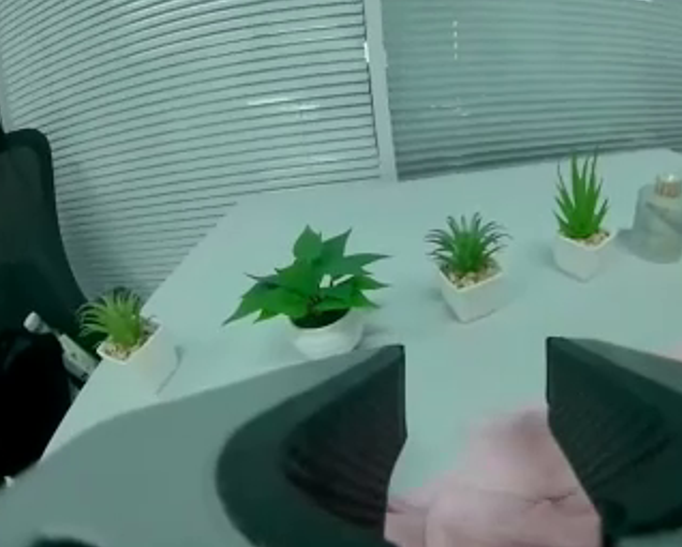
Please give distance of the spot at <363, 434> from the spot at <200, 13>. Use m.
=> 0.768 m
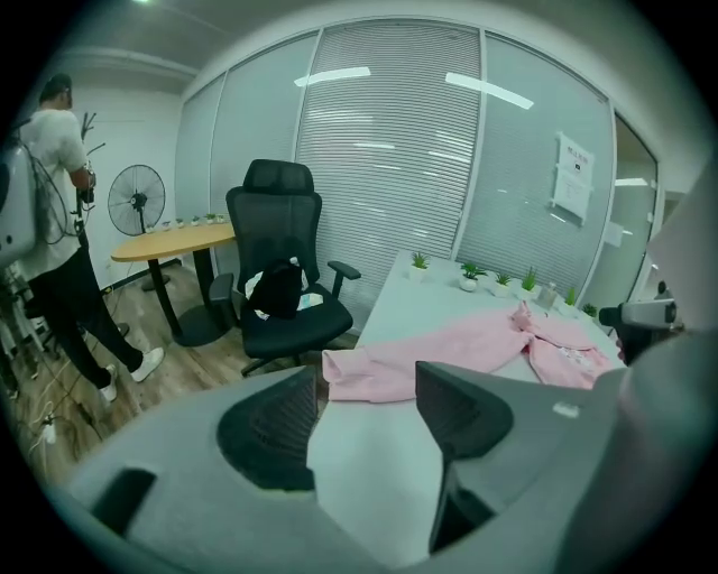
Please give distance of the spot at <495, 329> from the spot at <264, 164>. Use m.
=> 1.084 m
